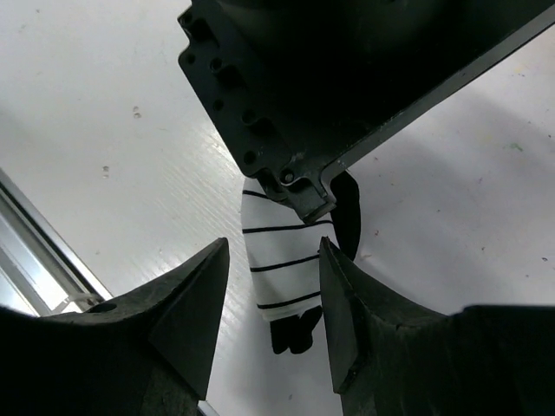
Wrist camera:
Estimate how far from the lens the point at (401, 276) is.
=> 0.179 m.
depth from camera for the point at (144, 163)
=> 0.206 m.
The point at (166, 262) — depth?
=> 0.189 m.
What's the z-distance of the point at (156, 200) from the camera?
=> 0.199 m.
